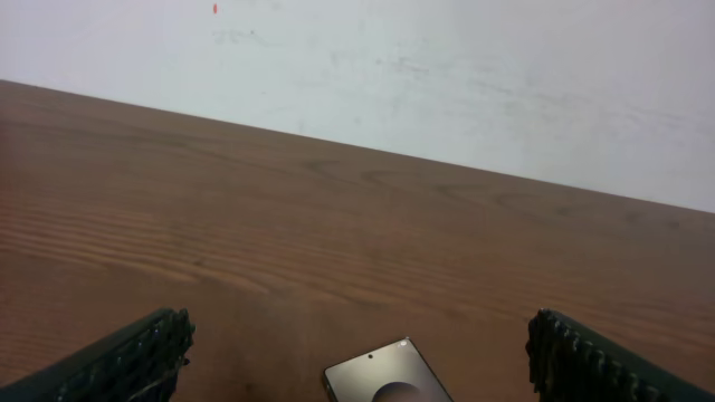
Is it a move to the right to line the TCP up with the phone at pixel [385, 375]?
Yes.
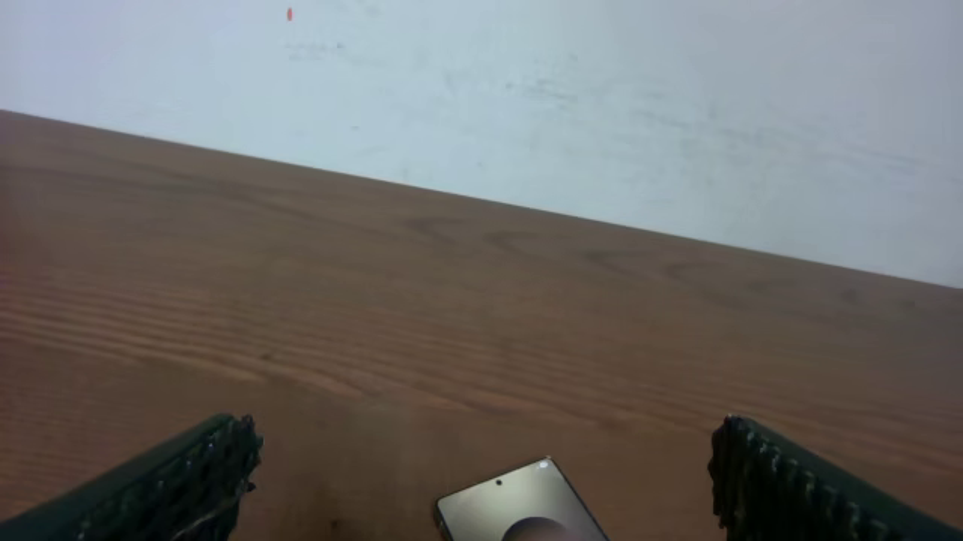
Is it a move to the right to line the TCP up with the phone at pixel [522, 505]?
Yes.
